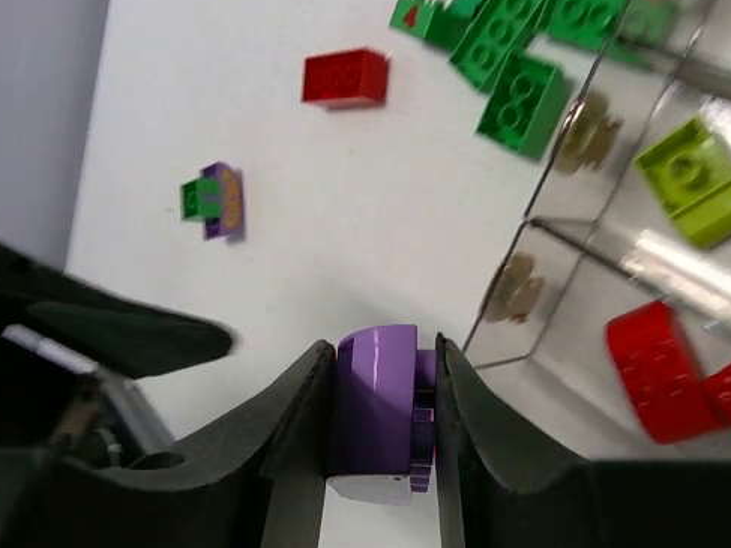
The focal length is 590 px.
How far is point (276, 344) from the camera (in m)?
0.482
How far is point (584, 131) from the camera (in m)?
0.245
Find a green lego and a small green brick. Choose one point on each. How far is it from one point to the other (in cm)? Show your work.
Green lego: pixel (698, 183), depth ≈ 24.8 cm
Small green brick: pixel (201, 194), depth ≈ 48.0 cm
Difference in the image plane ≈ 29.5 cm
Depth difference = 48.0 − 24.8 = 23.2 cm
Straight-line distance = √(difference in the image plane² + depth difference²) = √(29.5² + 23.2²) = 37.5 cm
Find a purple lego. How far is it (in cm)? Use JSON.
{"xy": [382, 442], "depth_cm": 12.1}
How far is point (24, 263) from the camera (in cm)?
21.0
